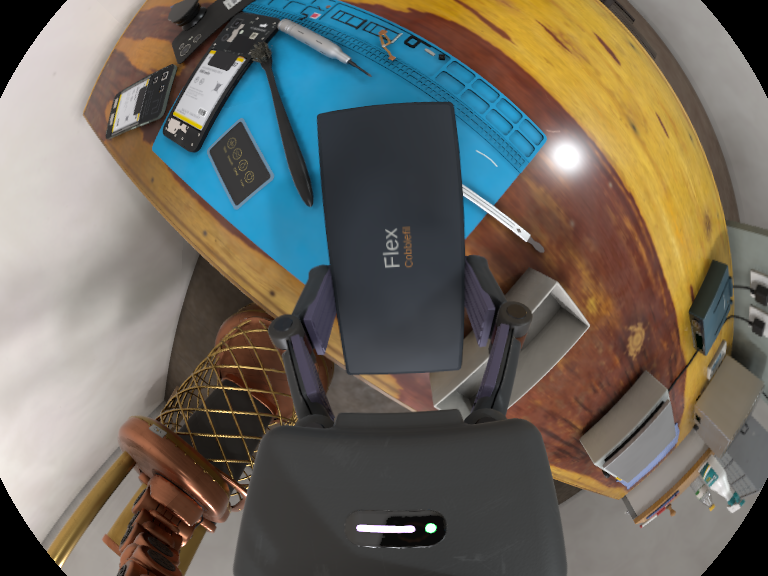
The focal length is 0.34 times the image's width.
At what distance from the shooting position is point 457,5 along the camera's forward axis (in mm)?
134

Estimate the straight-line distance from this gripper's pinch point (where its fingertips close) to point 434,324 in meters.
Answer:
0.028

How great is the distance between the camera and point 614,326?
220 millimetres

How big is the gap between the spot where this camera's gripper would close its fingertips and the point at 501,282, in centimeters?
12.6

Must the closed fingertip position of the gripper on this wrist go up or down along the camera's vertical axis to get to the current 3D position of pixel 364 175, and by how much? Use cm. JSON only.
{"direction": "up", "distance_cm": 5.5}

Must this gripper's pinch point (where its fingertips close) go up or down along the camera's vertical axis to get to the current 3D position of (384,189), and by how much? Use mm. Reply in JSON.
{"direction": "up", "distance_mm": 47}

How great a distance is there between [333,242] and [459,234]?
6.3 cm

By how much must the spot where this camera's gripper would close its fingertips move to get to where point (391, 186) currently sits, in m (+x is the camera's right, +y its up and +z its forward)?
(-0.004, 0.049, -0.018)

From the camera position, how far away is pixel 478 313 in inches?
4.31

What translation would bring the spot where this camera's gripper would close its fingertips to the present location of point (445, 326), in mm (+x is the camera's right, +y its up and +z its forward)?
(26, -21, 1)

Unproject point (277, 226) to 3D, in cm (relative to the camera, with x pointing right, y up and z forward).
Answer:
(-9.4, 5.4, 21.1)

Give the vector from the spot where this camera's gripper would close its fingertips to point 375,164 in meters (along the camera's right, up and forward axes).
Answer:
(-0.012, 0.060, -0.021)

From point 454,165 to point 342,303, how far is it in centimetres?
9.2

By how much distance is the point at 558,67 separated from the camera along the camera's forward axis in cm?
14.5

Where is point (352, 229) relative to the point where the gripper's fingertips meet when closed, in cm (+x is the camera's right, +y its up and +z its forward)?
(-2.3, 2.9, -1.1)

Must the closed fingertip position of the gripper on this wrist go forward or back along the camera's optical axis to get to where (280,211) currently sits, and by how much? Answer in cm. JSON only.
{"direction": "forward", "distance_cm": 7.0}

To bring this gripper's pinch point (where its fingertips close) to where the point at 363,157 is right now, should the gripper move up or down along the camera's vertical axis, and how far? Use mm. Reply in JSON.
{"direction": "up", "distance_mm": 63}

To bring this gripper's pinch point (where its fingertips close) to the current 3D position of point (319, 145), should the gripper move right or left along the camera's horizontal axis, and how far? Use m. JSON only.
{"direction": "left", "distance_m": 0.040}

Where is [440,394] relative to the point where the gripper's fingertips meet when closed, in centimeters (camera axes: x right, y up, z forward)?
(4.0, -9.1, 6.8)

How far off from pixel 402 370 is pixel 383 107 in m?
0.144
